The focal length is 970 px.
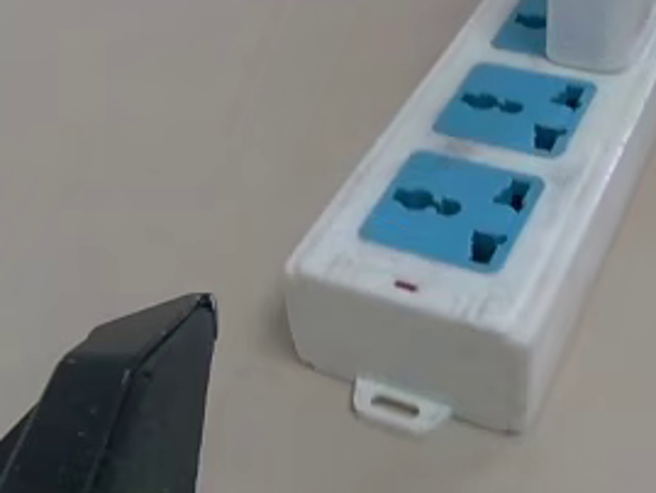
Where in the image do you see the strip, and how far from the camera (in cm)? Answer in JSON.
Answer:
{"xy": [484, 191], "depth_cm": 21.4}

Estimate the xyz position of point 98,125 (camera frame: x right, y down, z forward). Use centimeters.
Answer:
(-7.1, -3.8, 30.4)

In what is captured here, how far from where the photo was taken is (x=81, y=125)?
0.305 metres

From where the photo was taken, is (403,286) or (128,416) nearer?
(128,416)

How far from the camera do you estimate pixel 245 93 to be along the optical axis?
310mm

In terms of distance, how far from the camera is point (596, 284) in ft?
0.792

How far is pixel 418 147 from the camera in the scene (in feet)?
0.751

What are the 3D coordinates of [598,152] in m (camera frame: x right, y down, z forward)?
(0.063, -0.022, 0.221)

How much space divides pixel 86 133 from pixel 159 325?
0.226m

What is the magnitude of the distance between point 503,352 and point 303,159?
0.371ft

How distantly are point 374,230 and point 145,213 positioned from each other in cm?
9.0

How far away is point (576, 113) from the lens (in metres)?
0.231

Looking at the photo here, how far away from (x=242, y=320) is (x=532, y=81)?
0.094 m

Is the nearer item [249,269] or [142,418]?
[142,418]

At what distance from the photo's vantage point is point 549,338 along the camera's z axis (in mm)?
201

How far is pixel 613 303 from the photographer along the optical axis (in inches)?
9.32

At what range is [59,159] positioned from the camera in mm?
294

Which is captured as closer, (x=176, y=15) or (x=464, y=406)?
(x=464, y=406)
